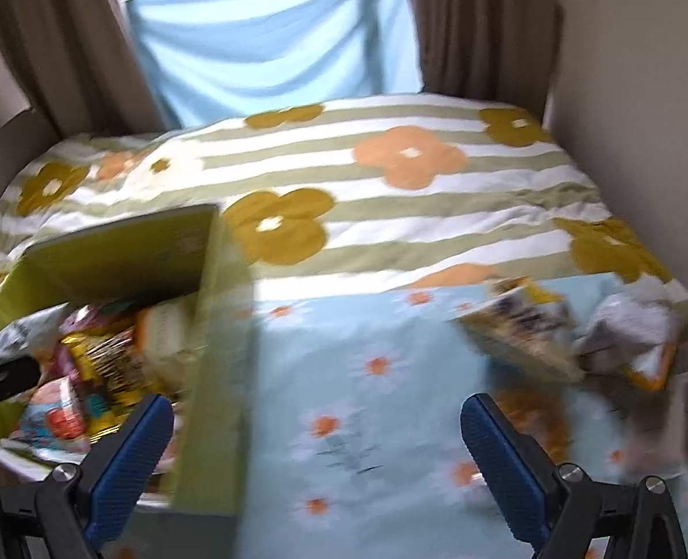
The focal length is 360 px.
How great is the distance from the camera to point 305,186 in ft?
2.71

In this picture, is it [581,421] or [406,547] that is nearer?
[406,547]

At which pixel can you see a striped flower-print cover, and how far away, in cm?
(371,181), 81.0 cm

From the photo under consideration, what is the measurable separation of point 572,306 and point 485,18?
1121 mm

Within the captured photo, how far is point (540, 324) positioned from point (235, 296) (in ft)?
0.83

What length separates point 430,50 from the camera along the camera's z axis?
1.04 m

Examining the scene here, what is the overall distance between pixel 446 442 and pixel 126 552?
31.5 centimetres

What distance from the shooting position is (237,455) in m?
0.25

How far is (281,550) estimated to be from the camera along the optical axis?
0.22 metres

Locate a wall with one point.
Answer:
[659, 77]

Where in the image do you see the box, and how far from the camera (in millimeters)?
[210, 365], 220 millimeters

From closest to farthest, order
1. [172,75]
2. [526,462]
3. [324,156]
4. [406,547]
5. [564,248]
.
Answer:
[526,462] < [406,547] < [564,248] < [324,156] < [172,75]

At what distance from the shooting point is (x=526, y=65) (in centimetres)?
98.9

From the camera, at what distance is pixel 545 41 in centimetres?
87.9

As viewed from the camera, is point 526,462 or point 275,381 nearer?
point 526,462

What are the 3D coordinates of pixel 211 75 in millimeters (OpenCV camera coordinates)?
(-532, -865, 1222)

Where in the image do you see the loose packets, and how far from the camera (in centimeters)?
[532,331], 25.3 centimeters

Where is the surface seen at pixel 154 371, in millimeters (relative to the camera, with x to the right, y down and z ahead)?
(-170, 82, 277)

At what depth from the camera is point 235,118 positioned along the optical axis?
1.10m

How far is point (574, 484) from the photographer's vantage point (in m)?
0.06

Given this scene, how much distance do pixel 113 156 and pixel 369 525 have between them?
139.2 cm
